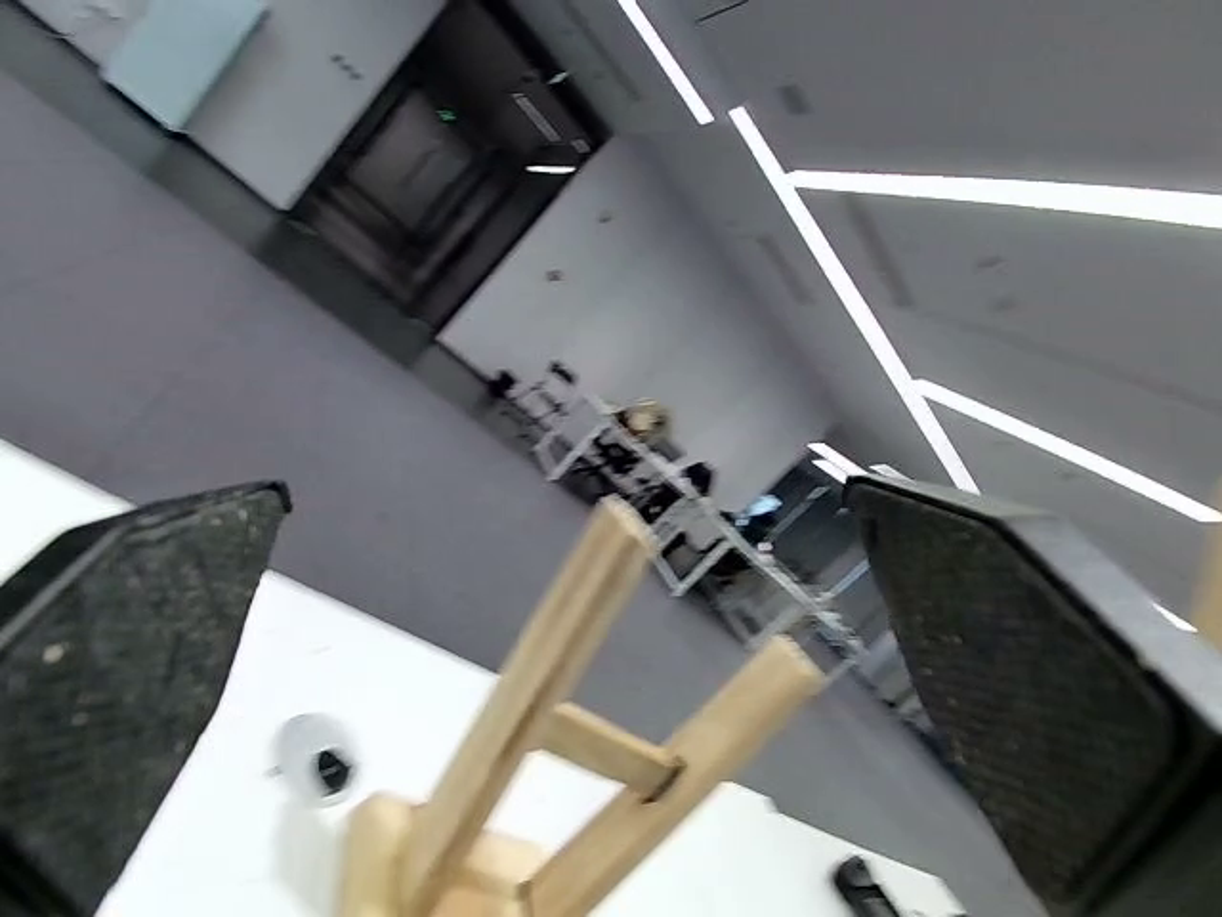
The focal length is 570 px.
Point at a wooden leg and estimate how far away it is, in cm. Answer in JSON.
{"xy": [566, 629], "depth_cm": 26.4}
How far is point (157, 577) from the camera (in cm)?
6.4
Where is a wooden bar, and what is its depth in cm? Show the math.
Pixel: (579, 734)
Edge pixels: (600, 773), (621, 728)
Size in the image = √((621 - 600)² + (773 - 728)²) = 50 px
Actual size ≈ 2.6 cm
Depth = focal length × actual size / size in the image = 570 × 2.6 / 50 = 29.6 cm
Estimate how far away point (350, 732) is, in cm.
37.0
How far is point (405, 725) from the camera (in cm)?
40.9
